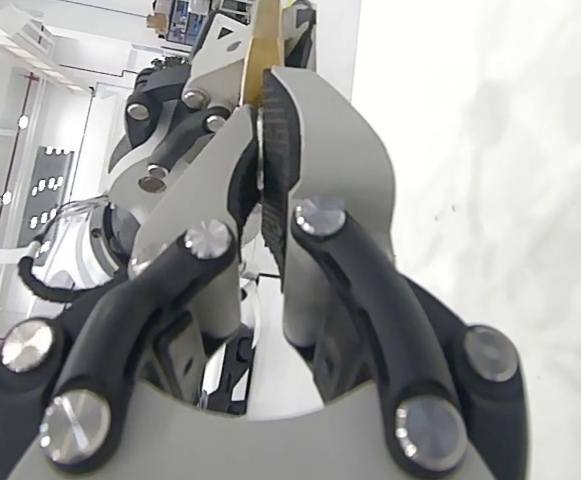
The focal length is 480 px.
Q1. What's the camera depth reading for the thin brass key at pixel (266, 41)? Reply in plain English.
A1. Maybe 13.5 cm.

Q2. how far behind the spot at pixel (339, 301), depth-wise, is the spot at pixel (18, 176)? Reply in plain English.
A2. 568.2 cm behind.

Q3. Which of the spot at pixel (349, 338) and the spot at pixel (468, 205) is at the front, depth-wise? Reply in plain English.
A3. Pretty sure it's the spot at pixel (349, 338).

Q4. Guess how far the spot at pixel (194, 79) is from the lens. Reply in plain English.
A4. Depth: 15.6 cm.

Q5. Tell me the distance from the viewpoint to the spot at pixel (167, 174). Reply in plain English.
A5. It's about 18.2 cm away.

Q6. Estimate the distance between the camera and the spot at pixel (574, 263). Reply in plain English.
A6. Roughly 25.5 cm.

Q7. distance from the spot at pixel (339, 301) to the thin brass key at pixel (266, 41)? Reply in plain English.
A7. About 8.6 cm.

